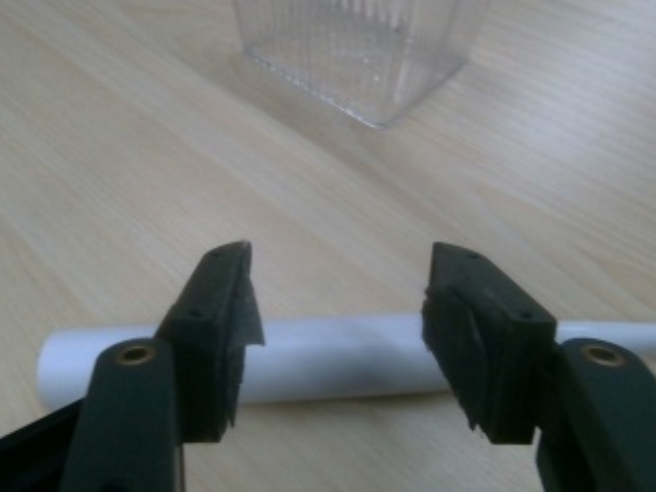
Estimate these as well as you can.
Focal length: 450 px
Which is at a greater distance from the camera, the spot at pixel [640, 308] or the spot at pixel [324, 337]?
spot at pixel [640, 308]
How far is the spot at pixel [642, 201] from the spot at pixel [378, 396], in centimeters?
14.1
What depth would a depth sensor at the camera report for the spot at pixel [642, 201], in centimeters?
19.3
